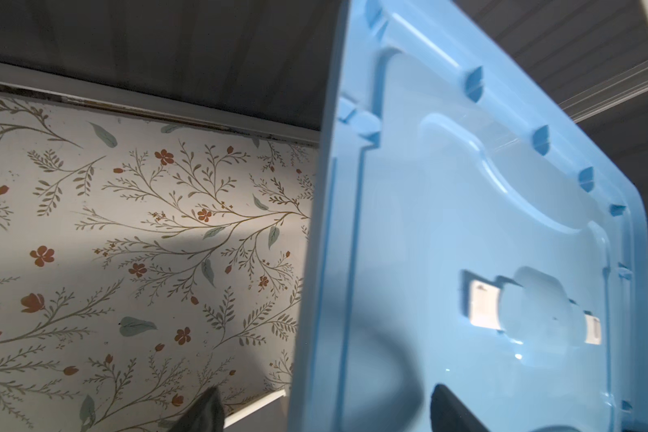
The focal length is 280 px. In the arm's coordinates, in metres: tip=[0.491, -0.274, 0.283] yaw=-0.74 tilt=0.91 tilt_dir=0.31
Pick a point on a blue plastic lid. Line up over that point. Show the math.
Blue plastic lid: at (476, 284)
Where the gripper would land: (323, 404)
Offset right in the picture ≈ 0.071 m
Offset up in the picture ≈ 0.041 m
Picture right, in the arm's axes = (cos(yaw), sin(yaw)) = (cos(-0.74), sin(-0.74)) = (0.738, -0.674)
Picture up, in the arm's axes = (-sin(yaw), cos(yaw)) = (0.674, 0.738)
Move = offset right × picture right + offset up × picture up = 0.071 × (0.738, -0.674) + 0.041 × (0.674, 0.738) = (0.080, -0.018) m
New position = tip + move = (0.491, -0.274) + (0.080, -0.018) = (0.571, -0.292) m
Length of the move = √(0.080² + (-0.018)²) = 0.082 m
Lined up to begin with (within 0.02 m)? 0.082 ≥ 0.02, so no
